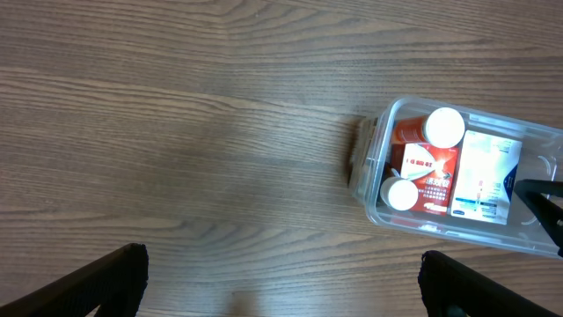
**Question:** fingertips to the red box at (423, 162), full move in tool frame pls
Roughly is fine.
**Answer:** right by 7in, down by 3in, forward by 9in

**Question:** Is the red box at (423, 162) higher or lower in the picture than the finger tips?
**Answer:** higher

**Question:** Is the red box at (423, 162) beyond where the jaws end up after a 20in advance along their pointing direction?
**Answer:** no

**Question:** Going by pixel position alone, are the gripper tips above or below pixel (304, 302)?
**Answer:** above

